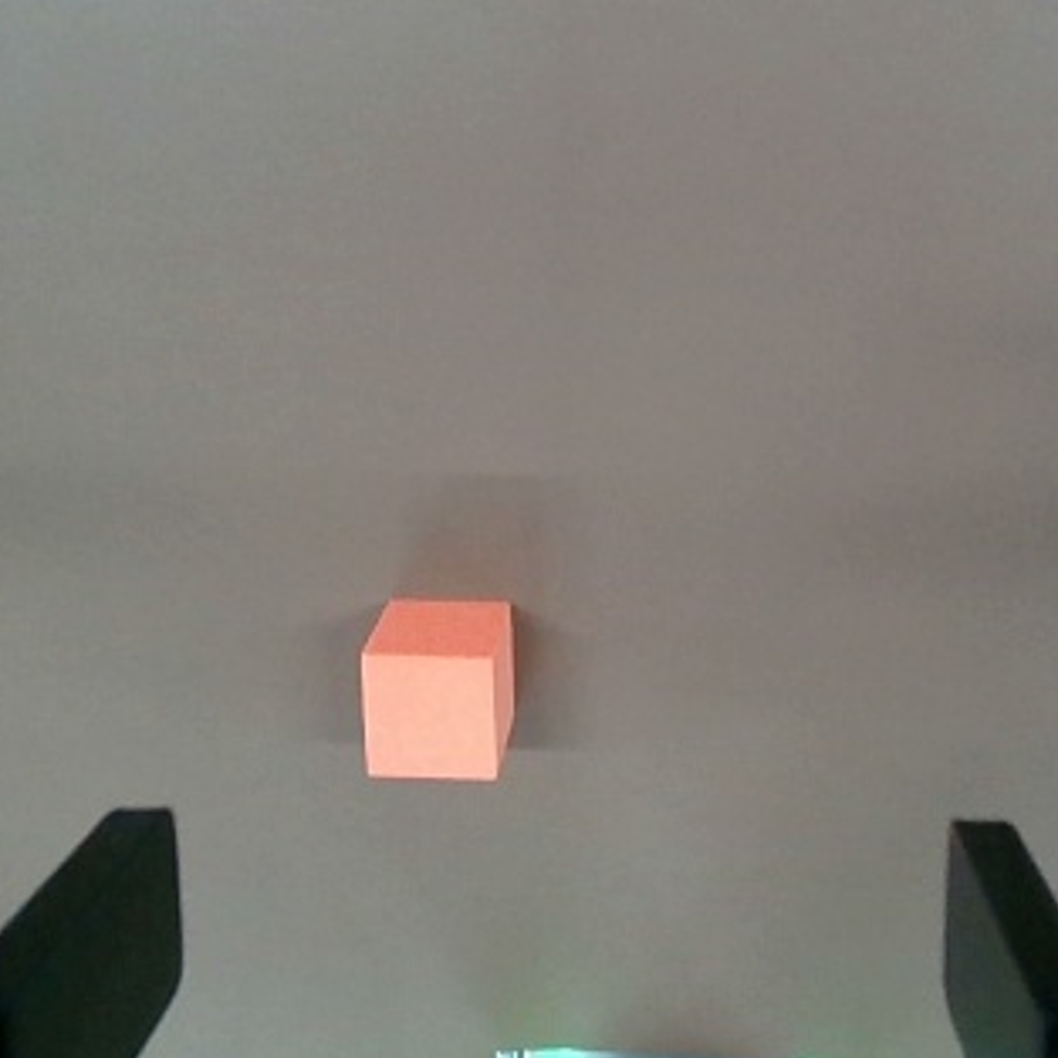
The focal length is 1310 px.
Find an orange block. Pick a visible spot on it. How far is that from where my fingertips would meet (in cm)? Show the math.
Where the fingertips would meet: at (574, 843), depth ≈ 16.4 cm
Orange block: at (437, 674), depth ≈ 58.7 cm
Ahead = object depth - fingertip depth = 58.7 - 16.4 = 42.3 cm
Right of the fingertips ≈ -8.9 cm
Down from the fingertips ≈ 7.8 cm
Straight-line distance = √(ahead² + right² + down²) = √(42.3² + (-8.9)² + 7.8²) = 43.9 cm
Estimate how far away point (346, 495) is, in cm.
62.8
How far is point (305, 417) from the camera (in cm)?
61.7
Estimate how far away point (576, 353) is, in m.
0.605
